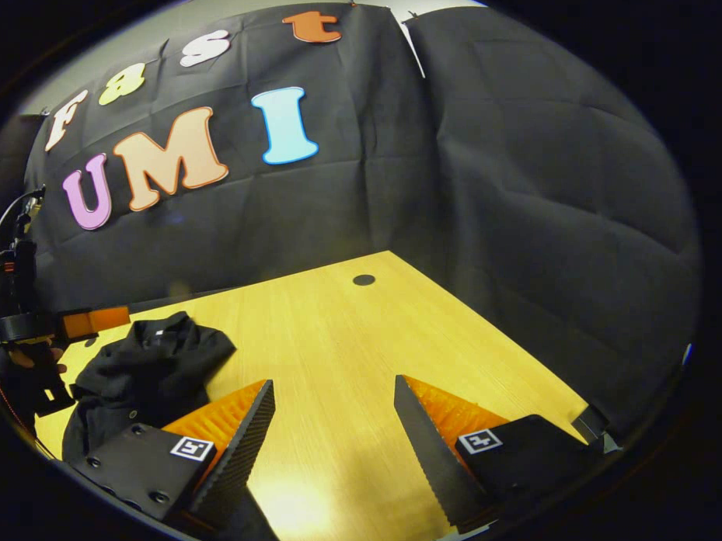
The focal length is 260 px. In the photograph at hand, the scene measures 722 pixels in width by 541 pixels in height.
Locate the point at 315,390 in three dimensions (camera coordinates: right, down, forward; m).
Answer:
(-0.058, 0.183, 0.306)

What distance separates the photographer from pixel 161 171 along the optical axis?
55.7 centimetres

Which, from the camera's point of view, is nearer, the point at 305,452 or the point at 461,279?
the point at 305,452

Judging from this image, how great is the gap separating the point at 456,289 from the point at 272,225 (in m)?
0.704

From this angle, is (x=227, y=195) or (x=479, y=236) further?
(x=479, y=236)

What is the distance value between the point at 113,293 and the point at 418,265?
46.03 inches

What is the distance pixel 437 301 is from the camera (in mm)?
486

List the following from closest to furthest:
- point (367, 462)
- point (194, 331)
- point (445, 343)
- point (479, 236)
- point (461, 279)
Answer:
point (367, 462) < point (445, 343) < point (194, 331) < point (479, 236) < point (461, 279)

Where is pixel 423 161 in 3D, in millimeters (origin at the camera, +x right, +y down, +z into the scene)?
(212, -400, 748)

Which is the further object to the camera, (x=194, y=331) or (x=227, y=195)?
(x=227, y=195)

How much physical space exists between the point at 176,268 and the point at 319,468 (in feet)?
2.638

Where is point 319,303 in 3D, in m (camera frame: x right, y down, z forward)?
(-0.086, 0.079, 0.534)

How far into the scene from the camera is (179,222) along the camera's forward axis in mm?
644

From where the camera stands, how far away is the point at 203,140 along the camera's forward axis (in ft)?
1.850

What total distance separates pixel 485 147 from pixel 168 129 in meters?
0.942

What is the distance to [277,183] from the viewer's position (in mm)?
680

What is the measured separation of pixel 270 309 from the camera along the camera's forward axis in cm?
53.5

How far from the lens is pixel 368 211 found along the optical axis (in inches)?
30.16

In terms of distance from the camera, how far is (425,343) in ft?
1.243

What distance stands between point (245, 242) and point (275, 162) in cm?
29.2

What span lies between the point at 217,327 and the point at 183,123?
70.4cm

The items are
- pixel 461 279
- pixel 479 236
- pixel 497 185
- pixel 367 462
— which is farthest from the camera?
pixel 461 279

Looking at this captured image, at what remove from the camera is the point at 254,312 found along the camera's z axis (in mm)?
526
